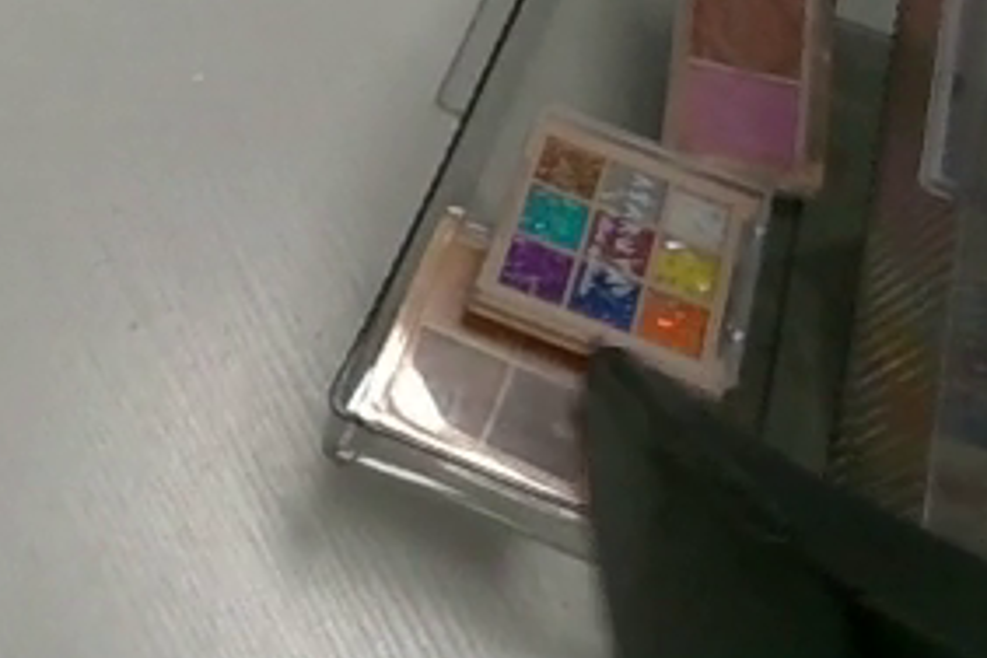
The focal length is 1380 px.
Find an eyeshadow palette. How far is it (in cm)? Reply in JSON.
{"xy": [624, 250], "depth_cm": 37.4}
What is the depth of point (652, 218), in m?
0.383
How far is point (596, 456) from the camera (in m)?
0.143
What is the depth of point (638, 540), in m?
0.125
